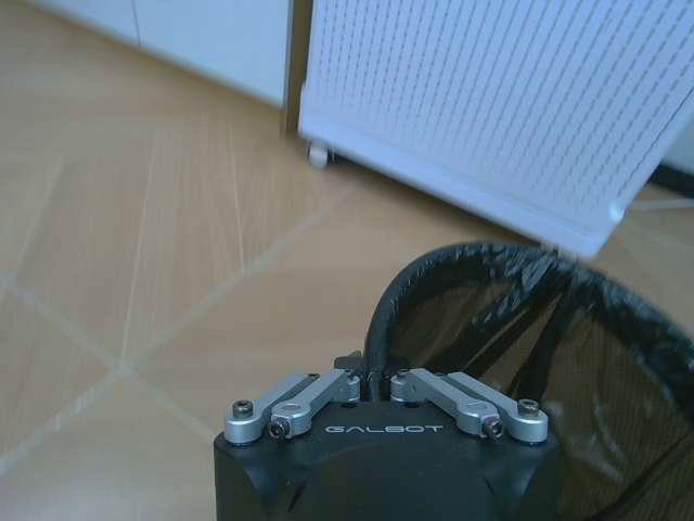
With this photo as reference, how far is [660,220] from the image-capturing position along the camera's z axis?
0.818m

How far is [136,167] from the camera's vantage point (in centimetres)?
71.0

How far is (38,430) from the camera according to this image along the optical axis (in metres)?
0.399

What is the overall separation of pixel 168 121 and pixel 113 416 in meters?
0.621

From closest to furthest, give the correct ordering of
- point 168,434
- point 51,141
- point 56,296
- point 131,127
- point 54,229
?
point 168,434 → point 56,296 → point 54,229 → point 51,141 → point 131,127

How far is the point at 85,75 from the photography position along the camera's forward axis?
2.811 feet

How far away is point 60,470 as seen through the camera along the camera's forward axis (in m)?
0.381

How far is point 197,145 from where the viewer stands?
0.792m

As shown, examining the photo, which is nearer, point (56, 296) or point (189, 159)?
point (56, 296)

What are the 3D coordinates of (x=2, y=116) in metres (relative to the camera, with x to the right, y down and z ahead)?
(-0.531, -0.232, 0.648)

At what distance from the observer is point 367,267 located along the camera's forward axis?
640 mm

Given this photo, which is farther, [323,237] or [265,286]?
[323,237]

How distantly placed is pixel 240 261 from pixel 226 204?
0.443ft

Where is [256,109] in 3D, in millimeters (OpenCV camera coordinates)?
(-205, -353, 942)

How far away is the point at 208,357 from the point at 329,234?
0.286 metres

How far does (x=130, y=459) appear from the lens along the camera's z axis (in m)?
0.399

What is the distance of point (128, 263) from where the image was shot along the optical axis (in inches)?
21.85

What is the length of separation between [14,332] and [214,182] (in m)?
0.370

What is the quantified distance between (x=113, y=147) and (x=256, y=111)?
1.056ft

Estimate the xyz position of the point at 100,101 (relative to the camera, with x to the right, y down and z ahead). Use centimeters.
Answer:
(-47.2, -31.6, 80.1)

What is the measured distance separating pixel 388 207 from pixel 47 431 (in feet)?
1.834

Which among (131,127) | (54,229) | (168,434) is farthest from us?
(131,127)
